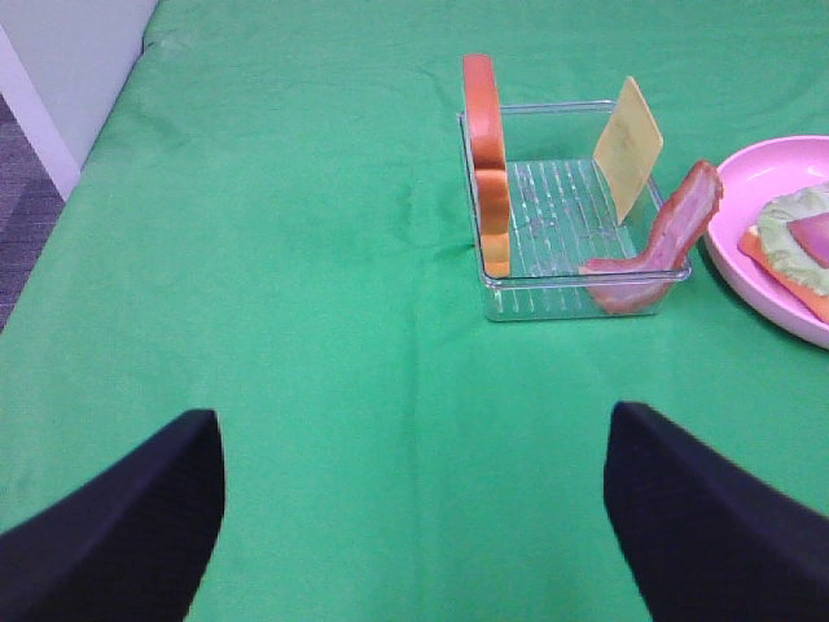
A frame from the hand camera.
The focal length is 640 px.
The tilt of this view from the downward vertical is 38°.
